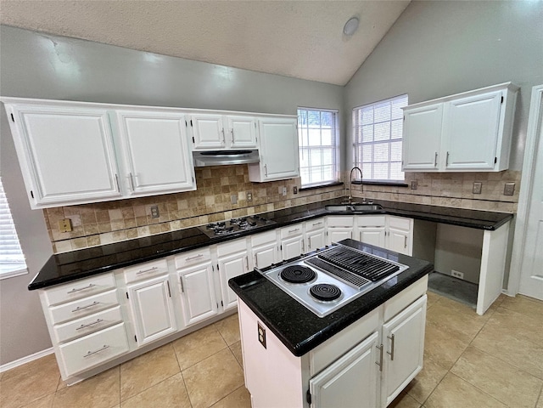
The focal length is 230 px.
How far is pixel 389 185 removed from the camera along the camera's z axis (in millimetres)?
3508

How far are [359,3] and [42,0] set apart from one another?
2925 millimetres

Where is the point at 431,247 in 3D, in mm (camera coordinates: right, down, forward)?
(2122, 580, 3084)

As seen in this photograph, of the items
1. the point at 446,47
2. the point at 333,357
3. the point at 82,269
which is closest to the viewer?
the point at 333,357

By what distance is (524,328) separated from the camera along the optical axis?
83.3 inches

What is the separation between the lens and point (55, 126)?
1.75 metres

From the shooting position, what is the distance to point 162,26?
214 centimetres

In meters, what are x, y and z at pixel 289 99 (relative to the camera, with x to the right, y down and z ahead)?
(0.26, -1.50, 3.34)

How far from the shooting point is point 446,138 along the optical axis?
2.56 meters

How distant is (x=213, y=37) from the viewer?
2.40m

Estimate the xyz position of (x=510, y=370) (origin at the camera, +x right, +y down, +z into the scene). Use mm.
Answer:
(1780, 1236, 1732)

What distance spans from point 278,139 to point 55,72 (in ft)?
7.04

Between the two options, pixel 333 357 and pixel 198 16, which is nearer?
pixel 333 357

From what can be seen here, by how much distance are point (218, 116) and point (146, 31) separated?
37.4 inches

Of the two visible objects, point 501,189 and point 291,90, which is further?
point 291,90

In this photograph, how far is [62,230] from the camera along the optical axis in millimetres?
2078

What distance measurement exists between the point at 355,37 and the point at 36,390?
486 centimetres

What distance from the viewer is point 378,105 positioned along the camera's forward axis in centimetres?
353

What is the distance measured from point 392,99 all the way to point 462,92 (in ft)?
2.80

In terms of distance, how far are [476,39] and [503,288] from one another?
274 centimetres

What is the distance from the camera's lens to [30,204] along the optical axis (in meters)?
1.91

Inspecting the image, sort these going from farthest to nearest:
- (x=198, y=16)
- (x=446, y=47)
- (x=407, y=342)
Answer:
(x=446, y=47), (x=198, y=16), (x=407, y=342)

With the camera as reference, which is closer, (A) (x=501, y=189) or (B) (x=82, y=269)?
(B) (x=82, y=269)
